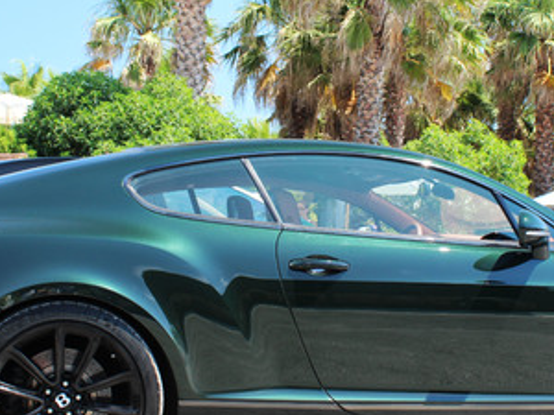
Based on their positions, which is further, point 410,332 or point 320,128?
point 320,128

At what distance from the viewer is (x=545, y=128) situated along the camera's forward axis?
2356 cm

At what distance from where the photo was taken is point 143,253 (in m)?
3.20

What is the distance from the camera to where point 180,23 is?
16.7 meters

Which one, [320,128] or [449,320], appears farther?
[320,128]

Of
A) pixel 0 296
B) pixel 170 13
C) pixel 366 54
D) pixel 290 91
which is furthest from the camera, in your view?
pixel 170 13

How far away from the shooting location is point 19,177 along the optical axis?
11.1 ft

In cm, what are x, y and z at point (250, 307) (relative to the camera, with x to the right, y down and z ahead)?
(-10, 37, 322)

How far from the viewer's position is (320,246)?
3.34m

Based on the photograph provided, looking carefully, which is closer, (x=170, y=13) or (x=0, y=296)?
(x=0, y=296)

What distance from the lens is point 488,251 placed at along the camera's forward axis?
3492mm

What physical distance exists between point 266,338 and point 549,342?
1.15 meters

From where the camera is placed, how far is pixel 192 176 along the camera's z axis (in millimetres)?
3459

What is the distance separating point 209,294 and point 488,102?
2445 centimetres

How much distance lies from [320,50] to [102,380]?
60.8 ft

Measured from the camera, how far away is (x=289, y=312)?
3240 mm

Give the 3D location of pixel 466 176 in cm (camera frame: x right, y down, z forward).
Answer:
(82, -14, 370)

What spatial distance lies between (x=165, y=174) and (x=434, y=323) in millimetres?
1207

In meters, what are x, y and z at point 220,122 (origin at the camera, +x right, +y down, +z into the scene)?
(-0.99, -1.50, 15.20)

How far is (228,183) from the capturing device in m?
3.47

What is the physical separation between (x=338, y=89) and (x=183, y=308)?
62.6ft

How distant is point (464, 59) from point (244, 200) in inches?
724

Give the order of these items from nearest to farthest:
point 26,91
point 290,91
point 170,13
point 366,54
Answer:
point 366,54 < point 290,91 < point 170,13 < point 26,91
